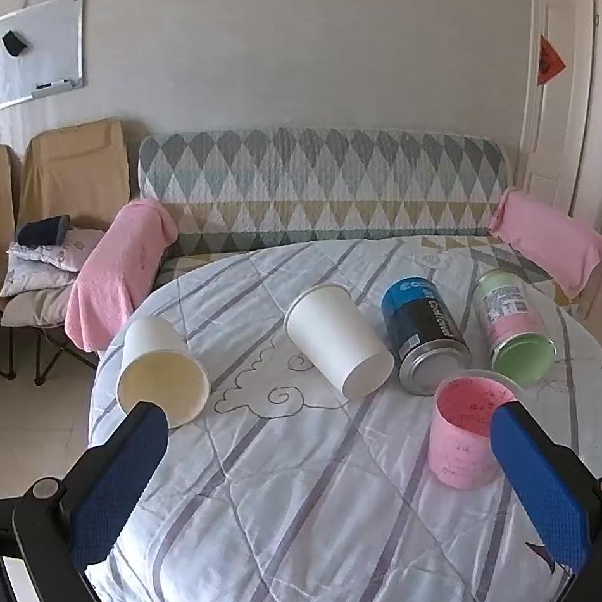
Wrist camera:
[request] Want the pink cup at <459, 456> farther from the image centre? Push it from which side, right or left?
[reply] left
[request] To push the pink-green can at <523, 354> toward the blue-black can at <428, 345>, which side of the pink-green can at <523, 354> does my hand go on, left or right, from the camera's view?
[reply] right
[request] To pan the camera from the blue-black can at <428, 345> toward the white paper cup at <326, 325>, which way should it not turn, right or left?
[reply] right
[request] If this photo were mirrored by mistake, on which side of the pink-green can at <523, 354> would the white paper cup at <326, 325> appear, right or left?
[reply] right
